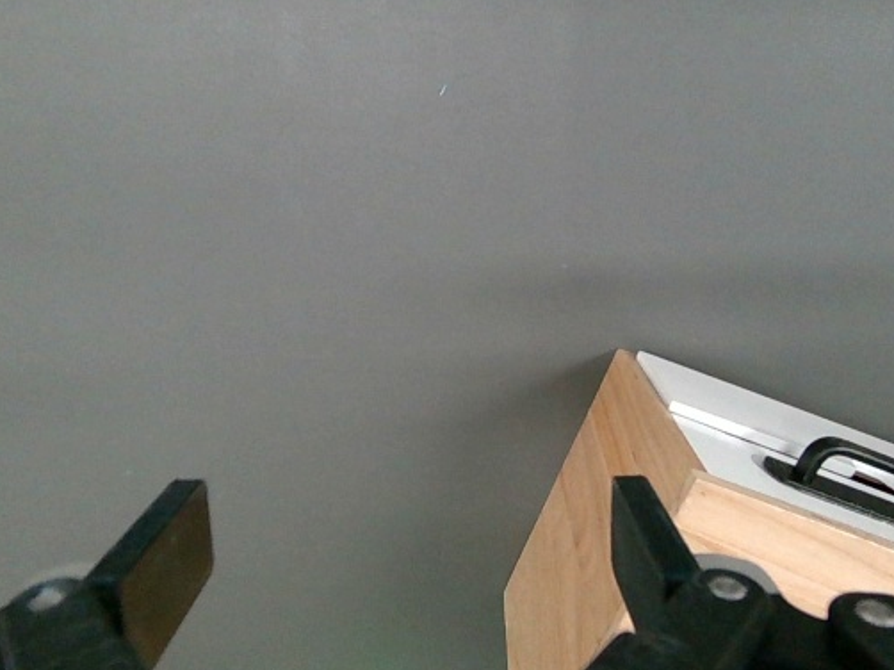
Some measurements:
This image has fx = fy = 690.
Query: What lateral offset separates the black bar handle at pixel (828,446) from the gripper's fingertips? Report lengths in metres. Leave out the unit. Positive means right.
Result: 0.240
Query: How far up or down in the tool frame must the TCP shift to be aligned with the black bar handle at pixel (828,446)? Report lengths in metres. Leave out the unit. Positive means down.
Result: 0.074
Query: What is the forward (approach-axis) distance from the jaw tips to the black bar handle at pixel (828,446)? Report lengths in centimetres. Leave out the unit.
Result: 25.3
